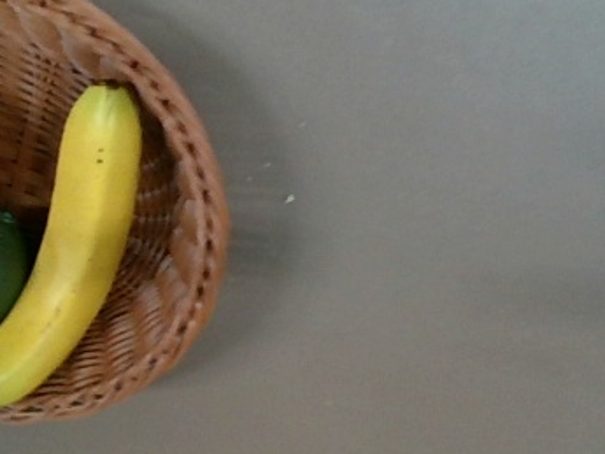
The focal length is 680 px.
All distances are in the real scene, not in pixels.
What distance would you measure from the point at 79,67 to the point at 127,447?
0.855 feet

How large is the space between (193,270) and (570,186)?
237 mm

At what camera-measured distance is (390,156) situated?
16.18 inches

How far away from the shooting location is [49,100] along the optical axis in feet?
1.272

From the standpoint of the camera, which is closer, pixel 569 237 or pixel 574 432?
pixel 569 237

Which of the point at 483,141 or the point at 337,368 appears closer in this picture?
the point at 483,141

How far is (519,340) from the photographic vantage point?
1.481 ft

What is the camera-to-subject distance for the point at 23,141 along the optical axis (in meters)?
0.394

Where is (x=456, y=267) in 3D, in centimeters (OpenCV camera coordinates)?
(10.0, 2.6, 43.4)

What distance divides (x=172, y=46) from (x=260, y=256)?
0.445 feet

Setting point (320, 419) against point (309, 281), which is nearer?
point (309, 281)

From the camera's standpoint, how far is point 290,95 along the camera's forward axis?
1.311 feet

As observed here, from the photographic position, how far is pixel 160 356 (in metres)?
0.376

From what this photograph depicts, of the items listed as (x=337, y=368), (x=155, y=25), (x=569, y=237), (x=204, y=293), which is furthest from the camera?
(x=337, y=368)

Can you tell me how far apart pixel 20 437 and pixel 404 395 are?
26.6cm

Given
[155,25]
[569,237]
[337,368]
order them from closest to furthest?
1. [155,25]
2. [569,237]
3. [337,368]

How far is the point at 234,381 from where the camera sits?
46.0 centimetres

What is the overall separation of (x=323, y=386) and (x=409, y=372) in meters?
0.060

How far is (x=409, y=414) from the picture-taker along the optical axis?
469mm

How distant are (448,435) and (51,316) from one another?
10.98 inches

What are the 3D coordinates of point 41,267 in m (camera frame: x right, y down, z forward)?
(-0.142, 0.022, 0.380)

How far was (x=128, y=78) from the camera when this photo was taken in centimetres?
34.1

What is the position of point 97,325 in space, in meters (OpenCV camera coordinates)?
(-0.124, 0.060, 0.419)
